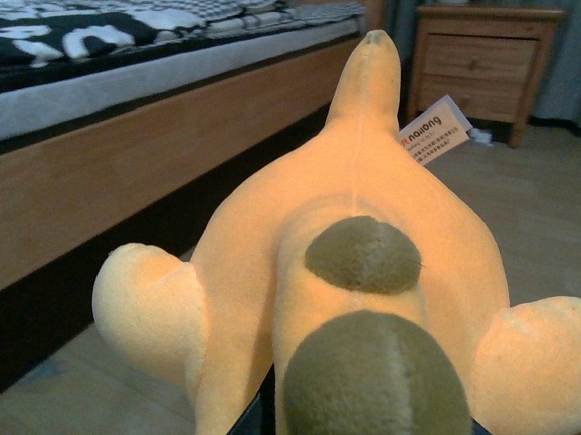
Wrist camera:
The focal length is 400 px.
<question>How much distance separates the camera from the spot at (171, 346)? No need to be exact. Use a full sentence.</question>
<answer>The range from the camera to the spot at (171, 346) is 13 centimeters.</answer>
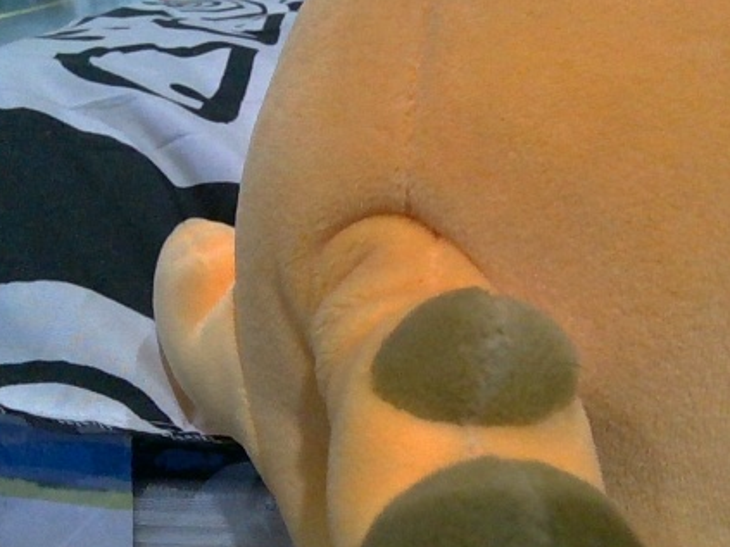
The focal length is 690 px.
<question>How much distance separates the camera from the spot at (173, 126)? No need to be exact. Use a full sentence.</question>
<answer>The range from the camera to the spot at (173, 126) is 23 centimeters.</answer>
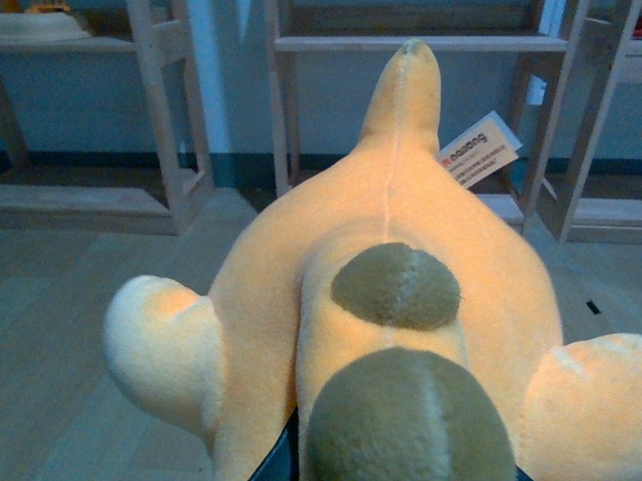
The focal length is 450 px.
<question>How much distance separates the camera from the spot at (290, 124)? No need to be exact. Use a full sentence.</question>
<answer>The range from the camera to the spot at (290, 124) is 135 centimeters.</answer>
